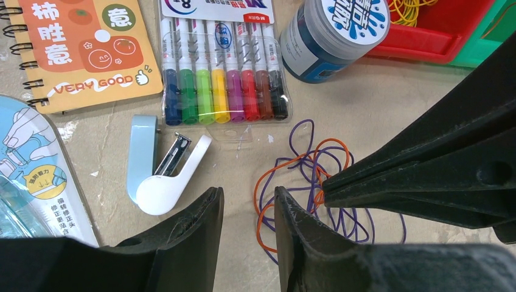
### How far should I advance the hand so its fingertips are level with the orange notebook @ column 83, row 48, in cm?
9.1 centimetres

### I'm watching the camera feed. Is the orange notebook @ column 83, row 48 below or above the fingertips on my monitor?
above

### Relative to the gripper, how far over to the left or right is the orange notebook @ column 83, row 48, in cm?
11.6 centimetres to the left

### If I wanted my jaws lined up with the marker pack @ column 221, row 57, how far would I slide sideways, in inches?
1.0 inches to the left

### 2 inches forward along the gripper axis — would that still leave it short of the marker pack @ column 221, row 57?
yes

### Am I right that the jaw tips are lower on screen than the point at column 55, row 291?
no

